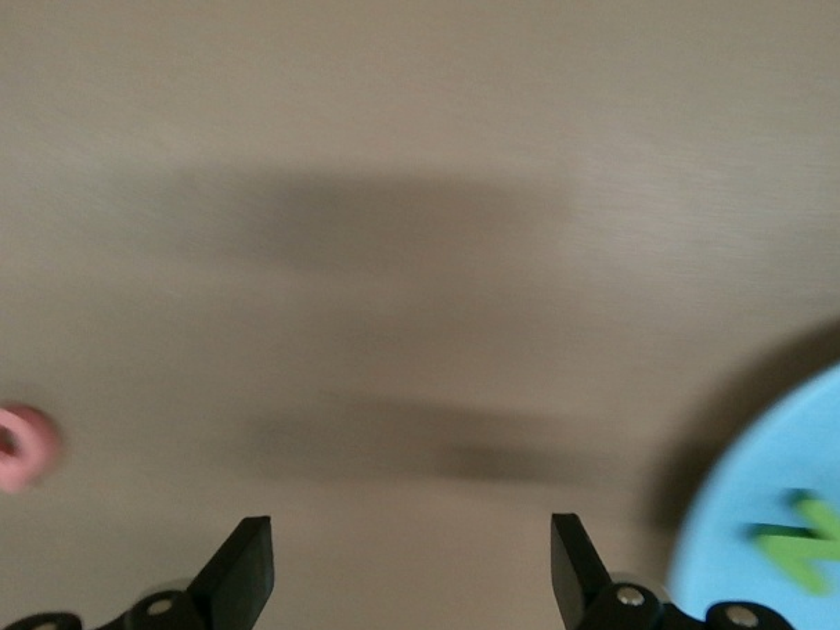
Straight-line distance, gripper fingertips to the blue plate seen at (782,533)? The separation between the fingertips and the blue plate seen at (782,533) measures 5.3 in.
